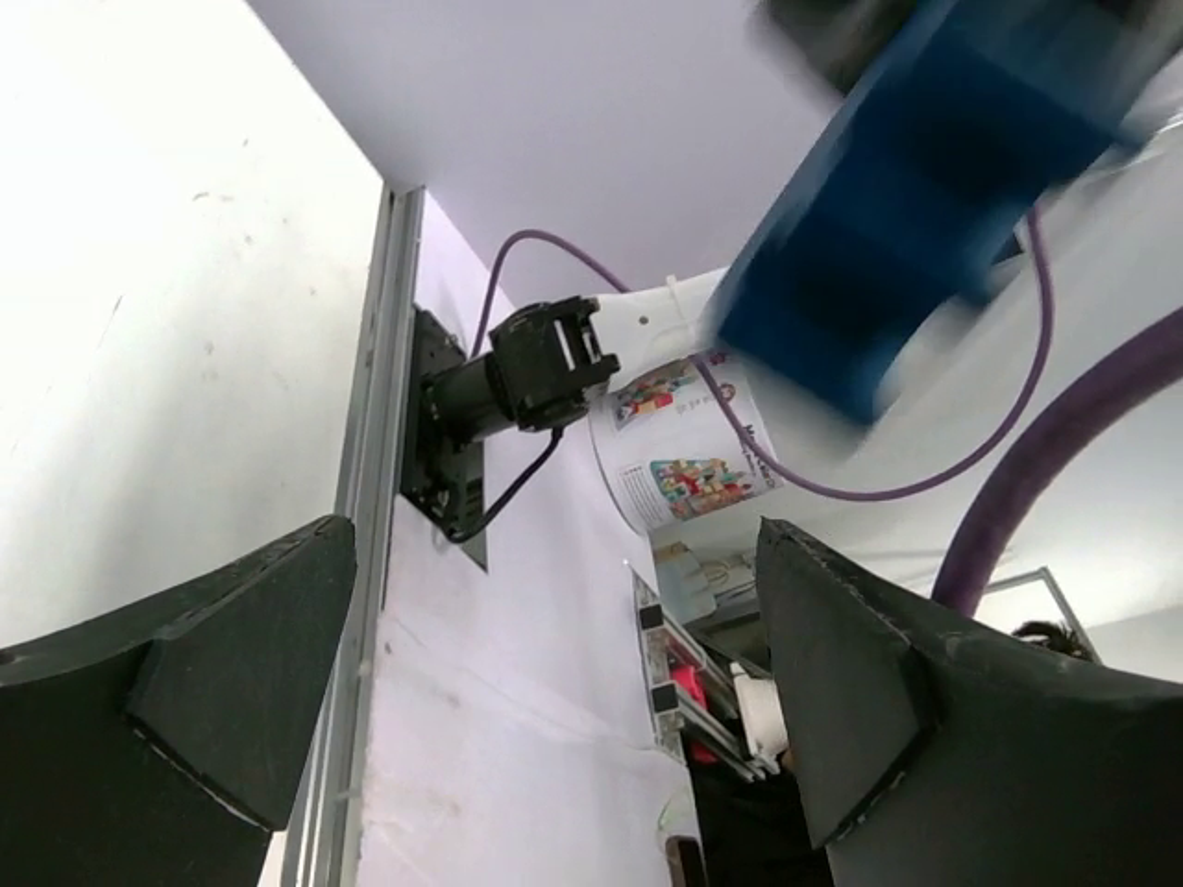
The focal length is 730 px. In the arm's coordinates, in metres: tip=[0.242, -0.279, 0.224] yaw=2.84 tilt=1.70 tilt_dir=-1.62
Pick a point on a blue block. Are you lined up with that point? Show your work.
Blue block: at (991, 102)
Going straight down, the gripper lands: left of the picture
Gap right in the picture ≈ -0.043 m (measured in the arm's xy plane; from this camera angle, the point appears right of the landing spot)
Gap up in the picture ≈ -0.005 m
Picture right, in the arm's axes = (cos(yaw), sin(yaw)) = (cos(2.84), sin(2.84)) = (-0.955, 0.297)
Picture up, in the arm's axes = (-sin(yaw), cos(yaw)) = (-0.297, -0.955)
Move = gap right * picture right + gap up * picture up = -0.043 * (-0.955, 0.297) + (-0.005) * (-0.297, -0.955) = (0.043, -0.008) m
New position = tip + move = (0.242, -0.279) + (0.043, -0.008) = (0.285, -0.287) m
Distance to move = sqrt(0.043^2 + (-0.008)^2) = 0.044 m
Lined up (within 0.02 m)? 0.044 >= 0.02, so no
